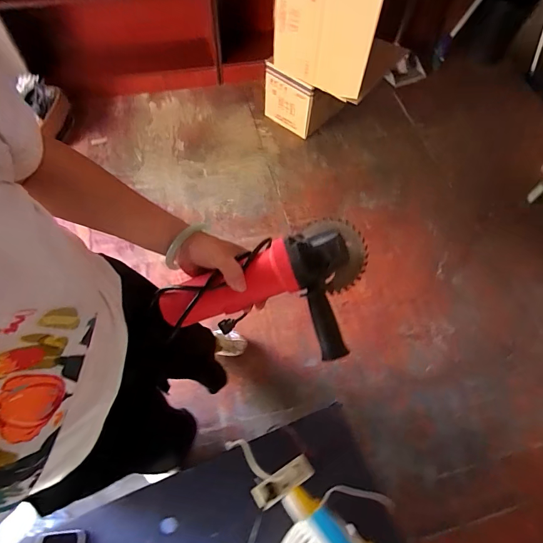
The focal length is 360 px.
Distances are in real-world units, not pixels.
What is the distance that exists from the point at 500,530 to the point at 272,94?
2112 mm

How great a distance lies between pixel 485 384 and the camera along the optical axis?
1.386 metres

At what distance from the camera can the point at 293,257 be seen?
0.425 m

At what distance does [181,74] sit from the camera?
2118 millimetres

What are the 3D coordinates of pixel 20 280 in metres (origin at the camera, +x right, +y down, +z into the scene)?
(-0.170, 0.007, 0.246)

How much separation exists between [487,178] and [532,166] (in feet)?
0.666

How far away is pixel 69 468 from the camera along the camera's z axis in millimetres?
402

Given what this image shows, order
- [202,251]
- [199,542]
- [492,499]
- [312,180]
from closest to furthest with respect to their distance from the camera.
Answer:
[202,251]
[199,542]
[492,499]
[312,180]

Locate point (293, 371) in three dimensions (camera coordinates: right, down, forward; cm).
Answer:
(8.6, 39.6, 138.6)

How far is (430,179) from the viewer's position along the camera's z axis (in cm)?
191.7

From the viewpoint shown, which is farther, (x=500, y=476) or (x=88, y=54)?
(x=88, y=54)

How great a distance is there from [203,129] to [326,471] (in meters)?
1.835

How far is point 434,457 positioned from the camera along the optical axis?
125.5 cm

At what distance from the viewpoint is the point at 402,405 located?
1.318m

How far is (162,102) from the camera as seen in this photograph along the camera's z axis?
7.021 feet

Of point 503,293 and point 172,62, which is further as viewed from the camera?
point 172,62

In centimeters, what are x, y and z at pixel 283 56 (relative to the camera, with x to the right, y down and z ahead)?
(5.6, -100.5, 173.9)

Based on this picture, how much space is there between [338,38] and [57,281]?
1.658 metres

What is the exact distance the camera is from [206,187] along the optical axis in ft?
5.904

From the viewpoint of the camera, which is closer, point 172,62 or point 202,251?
point 202,251

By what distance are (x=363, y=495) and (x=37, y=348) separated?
64.0 centimetres

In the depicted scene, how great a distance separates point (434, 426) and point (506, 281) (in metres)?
0.811

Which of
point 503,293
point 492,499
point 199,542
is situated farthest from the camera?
point 503,293
